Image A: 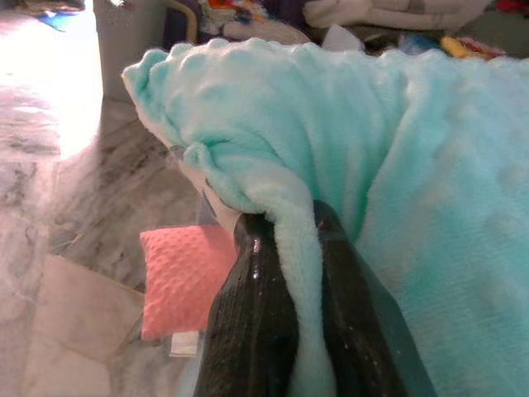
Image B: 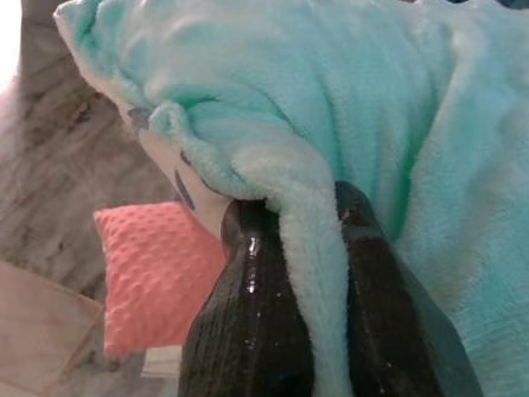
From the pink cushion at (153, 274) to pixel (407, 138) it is 62.0 cm.
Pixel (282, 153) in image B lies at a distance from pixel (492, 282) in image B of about 4.8 cm.
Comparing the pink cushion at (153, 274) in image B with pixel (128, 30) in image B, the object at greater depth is the pink cushion at (153, 274) in image B.
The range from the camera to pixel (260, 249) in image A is 6.7 cm.
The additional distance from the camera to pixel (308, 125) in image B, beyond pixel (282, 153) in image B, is 2.4 cm.
